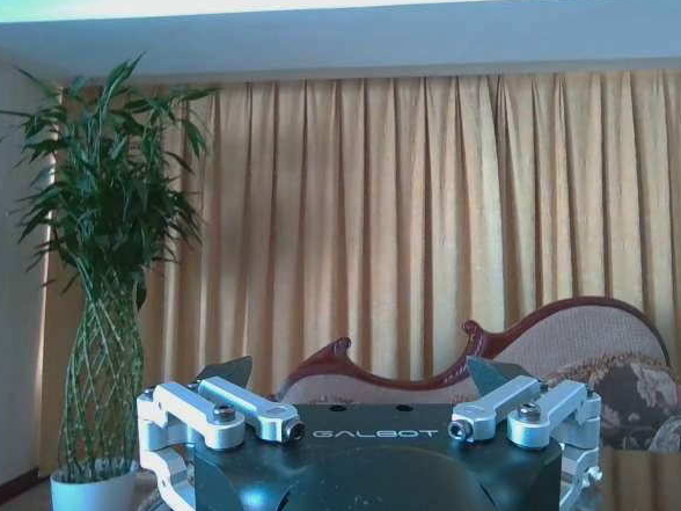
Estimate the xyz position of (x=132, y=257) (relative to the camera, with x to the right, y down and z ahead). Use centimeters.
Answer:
(-89.0, 1.0, 194.0)

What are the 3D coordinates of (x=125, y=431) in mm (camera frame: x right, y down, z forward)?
(-915, 751, 1918)

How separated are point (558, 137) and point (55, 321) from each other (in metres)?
3.095

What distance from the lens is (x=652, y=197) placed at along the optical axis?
8.211 ft

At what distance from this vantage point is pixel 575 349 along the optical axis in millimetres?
1846

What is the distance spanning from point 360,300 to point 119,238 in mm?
1276

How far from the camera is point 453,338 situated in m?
2.478

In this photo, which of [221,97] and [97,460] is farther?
[221,97]

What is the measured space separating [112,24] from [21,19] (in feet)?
1.291

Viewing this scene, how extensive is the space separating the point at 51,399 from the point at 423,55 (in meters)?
2.798

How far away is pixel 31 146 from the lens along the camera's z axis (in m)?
1.954

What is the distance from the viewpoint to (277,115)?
106.00 inches

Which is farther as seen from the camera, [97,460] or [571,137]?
[571,137]

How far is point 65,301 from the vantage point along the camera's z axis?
8.687 feet

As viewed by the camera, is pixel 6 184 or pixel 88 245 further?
pixel 6 184

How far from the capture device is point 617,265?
248.9 cm

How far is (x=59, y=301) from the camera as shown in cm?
264.7

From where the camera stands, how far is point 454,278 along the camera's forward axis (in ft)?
8.221

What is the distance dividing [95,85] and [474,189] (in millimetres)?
2239

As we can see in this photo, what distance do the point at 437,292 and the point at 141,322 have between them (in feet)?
5.520

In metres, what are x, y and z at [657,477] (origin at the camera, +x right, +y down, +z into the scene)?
(0.464, 0.326, 0.663)
